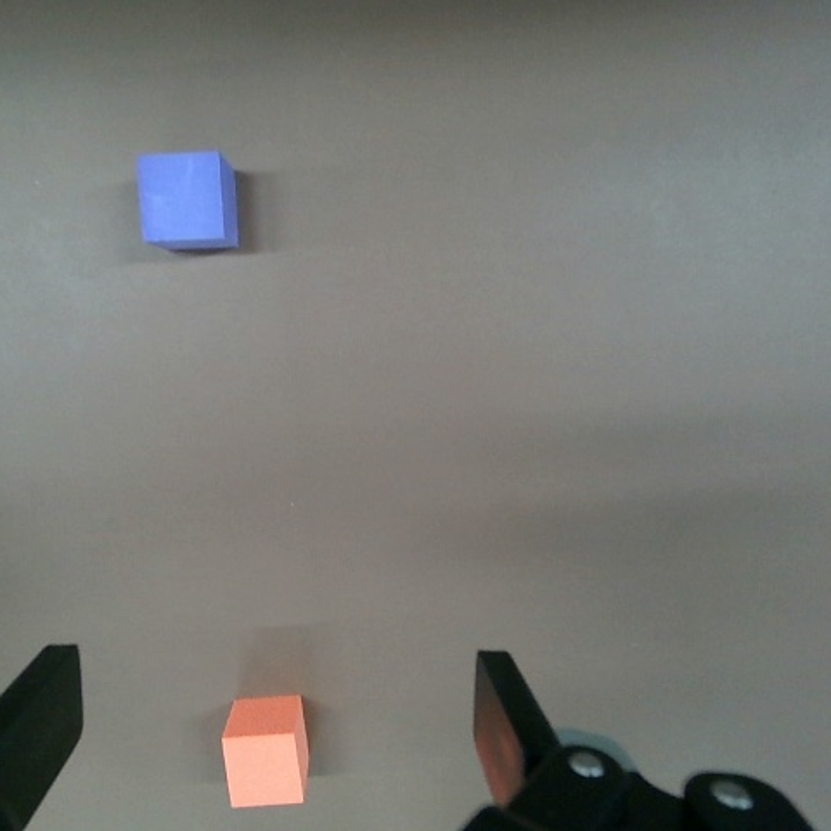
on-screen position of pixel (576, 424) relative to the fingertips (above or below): above
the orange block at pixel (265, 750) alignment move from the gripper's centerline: 36 mm to the left, 250 mm down
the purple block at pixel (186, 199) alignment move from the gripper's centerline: 86 mm to the left, 177 mm up
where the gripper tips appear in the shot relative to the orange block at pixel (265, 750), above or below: above
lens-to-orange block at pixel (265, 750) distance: 538 mm
